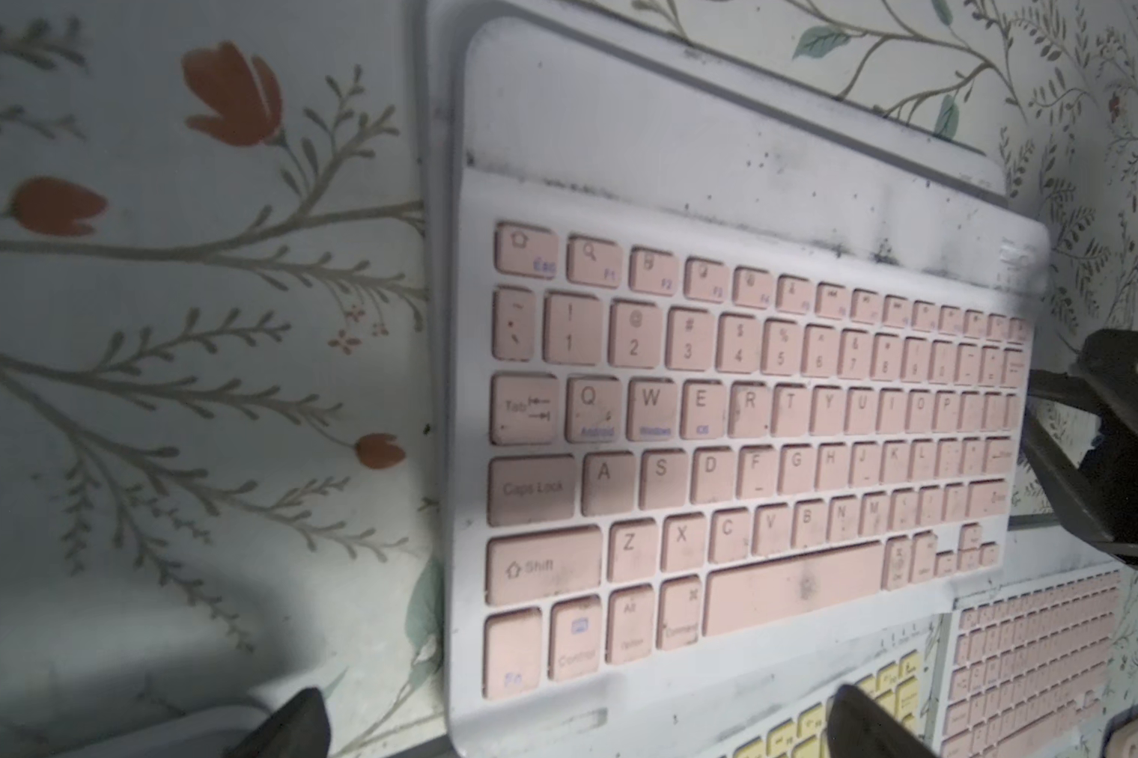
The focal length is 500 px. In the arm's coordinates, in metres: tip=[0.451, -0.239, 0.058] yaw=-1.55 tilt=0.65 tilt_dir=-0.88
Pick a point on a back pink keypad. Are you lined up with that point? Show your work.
Back pink keypad: pixel (752, 432)
Spot straight below the gripper: (524, 656)
Gap right in the picture: about 0.069 m
Gap up in the picture: about 0.045 m
Picture right, in the arm's axes = (cos(yaw), sin(yaw)) = (cos(-1.55), sin(-1.55)) = (0.021, -1.000)
Picture up, in the arm's axes = (-sin(yaw), cos(yaw)) = (1.000, 0.021)
Move = gap right * picture right + gap up * picture up = 0.069 * (0.021, -1.000) + 0.045 * (1.000, 0.021) = (0.046, -0.068) m
Target = tip + move = (0.451, -0.239) + (0.046, -0.068) = (0.497, -0.307) m
Length of the move = sqrt(0.046^2 + (-0.068)^2) = 0.082 m
Lined up (within 0.02 m)? 0.082 >= 0.02, so no
